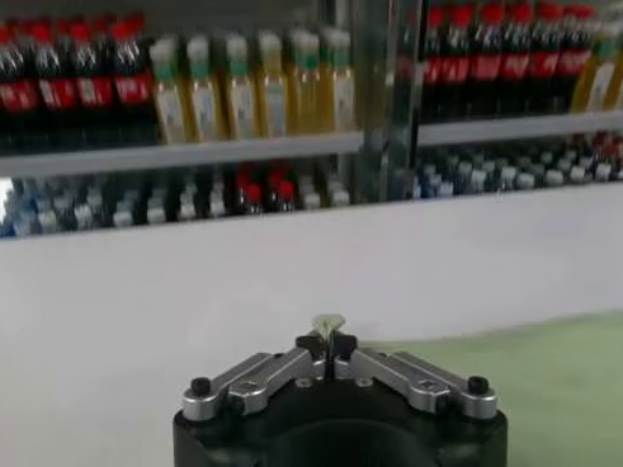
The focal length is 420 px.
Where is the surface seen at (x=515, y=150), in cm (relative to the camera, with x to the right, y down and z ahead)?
(62.0, -25.2, 127.5)

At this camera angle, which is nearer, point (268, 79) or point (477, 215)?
point (477, 215)

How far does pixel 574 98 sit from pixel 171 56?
0.973 m

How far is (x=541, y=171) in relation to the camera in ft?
3.727

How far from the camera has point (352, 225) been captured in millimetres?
401

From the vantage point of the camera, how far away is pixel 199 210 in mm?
998

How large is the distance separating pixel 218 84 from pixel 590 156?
1.063m

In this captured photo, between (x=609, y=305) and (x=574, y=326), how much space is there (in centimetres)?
4.4

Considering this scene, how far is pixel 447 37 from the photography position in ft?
3.007

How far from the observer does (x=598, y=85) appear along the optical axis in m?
1.007

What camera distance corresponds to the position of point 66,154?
845mm

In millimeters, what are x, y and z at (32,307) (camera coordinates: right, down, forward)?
(-201, 53, 293)

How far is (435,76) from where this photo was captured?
93.3 cm

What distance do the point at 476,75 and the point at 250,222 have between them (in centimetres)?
78.3

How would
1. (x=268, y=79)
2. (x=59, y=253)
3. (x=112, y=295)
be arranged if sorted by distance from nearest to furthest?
1. (x=112, y=295)
2. (x=59, y=253)
3. (x=268, y=79)

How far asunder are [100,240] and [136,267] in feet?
0.215

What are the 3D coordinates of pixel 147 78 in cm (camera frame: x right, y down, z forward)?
(-33.2, -31.5, 83.6)

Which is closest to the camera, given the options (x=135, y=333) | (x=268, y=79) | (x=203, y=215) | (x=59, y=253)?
(x=135, y=333)

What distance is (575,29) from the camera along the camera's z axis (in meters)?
0.947

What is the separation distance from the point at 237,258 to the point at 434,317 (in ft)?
0.536

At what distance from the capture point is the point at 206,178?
1.129 meters

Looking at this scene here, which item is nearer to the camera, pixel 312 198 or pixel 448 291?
pixel 448 291

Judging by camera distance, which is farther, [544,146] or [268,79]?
[544,146]
